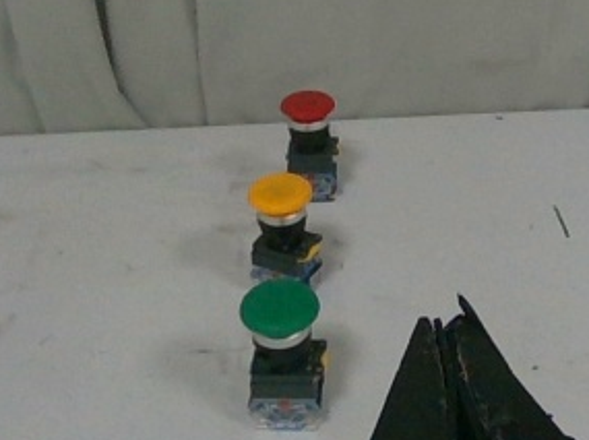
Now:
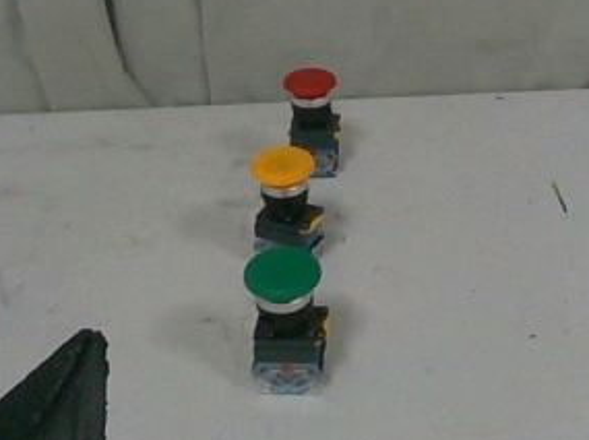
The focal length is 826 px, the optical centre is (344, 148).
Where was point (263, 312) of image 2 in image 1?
[260, 347]
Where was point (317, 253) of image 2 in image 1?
[315, 282]
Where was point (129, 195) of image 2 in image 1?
[124, 220]
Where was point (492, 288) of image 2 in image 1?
[494, 316]
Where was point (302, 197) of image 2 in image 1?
[300, 224]
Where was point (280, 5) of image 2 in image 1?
[277, 25]
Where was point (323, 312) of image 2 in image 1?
[321, 346]
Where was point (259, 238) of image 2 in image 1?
[256, 266]
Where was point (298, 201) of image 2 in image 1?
[296, 229]
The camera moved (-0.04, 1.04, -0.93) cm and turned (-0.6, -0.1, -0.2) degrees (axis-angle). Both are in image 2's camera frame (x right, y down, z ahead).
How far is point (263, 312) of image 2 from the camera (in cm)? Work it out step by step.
Same point in image 1: (260, 347)
Lens distortion: small
With the camera's turn undone = (260, 347) rotated by (0.6, 0.1, 0.2) degrees = (261, 338)
Parallax in y = 338 − 312 = 26 px
Pixels from centre = 338 − 148 = 190 px
Depth = (focal length × move down − pixels from centre × move ahead) / parallax = (826 × 1.04 − 190 × (-0.93)) / 26 = (859.04 − (-176.7)) / 26 = 1035.74 / 26 = 39.8 cm
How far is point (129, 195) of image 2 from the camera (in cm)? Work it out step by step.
Same point in image 1: (124, 220)
Lens distortion: small
With the camera's turn undone = (124, 220) rotated by (0.6, 0.1, 0.2) degrees = (125, 210)
Parallax in y = 210 − 195 = 15 px
Pixels from centre = 210 − 148 = 62 px
Depth = (focal length × move down − pixels from centre × move ahead) / parallax = (826 × 1.04 − 62 × (-0.93)) / 15 = (859.04 − (-57.66)) / 15 = 916.7 / 15 = 61.1 cm
